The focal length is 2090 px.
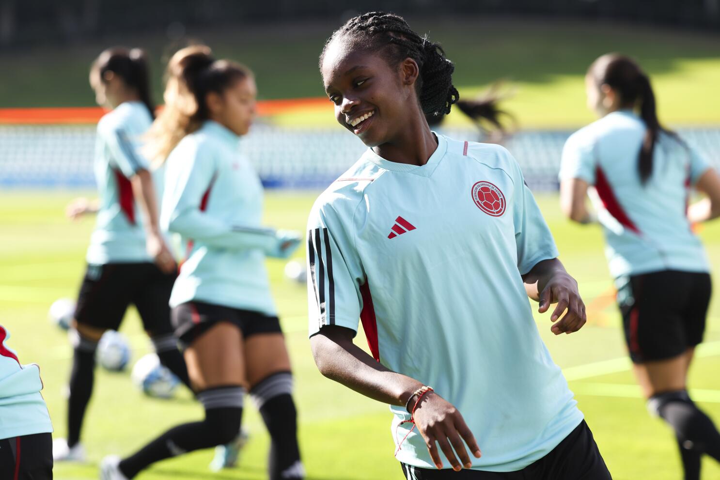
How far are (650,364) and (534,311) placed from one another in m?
9.89

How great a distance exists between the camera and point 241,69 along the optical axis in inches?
440

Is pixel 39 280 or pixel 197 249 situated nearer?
pixel 197 249

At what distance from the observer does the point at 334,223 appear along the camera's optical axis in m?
5.74

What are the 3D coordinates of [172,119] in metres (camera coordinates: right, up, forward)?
(-1.01, 0.64, 11.22)

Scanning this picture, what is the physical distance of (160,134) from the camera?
37.5 ft

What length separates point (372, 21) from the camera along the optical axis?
604cm

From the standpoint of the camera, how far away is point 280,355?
10195 millimetres

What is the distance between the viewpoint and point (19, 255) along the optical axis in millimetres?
33969

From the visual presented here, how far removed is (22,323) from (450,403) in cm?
1646

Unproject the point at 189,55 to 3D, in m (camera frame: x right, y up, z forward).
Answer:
(-0.91, 0.98, 11.16)

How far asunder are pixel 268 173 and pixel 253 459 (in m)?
46.3

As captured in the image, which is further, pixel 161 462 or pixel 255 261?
pixel 161 462

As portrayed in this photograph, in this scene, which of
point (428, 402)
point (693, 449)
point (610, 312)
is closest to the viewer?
point (428, 402)

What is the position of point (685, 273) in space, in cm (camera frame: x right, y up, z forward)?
(167, -17, 1072)

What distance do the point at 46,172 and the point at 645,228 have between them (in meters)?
53.1

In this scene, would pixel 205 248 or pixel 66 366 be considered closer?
pixel 205 248

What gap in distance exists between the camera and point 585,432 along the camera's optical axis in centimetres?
611

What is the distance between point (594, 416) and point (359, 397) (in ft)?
6.93

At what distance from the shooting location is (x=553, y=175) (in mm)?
50437

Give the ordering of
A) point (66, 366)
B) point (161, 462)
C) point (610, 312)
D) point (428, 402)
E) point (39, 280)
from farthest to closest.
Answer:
point (39, 280) → point (610, 312) → point (66, 366) → point (161, 462) → point (428, 402)

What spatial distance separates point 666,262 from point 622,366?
6.54 meters

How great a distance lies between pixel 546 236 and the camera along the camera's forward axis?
6.35m
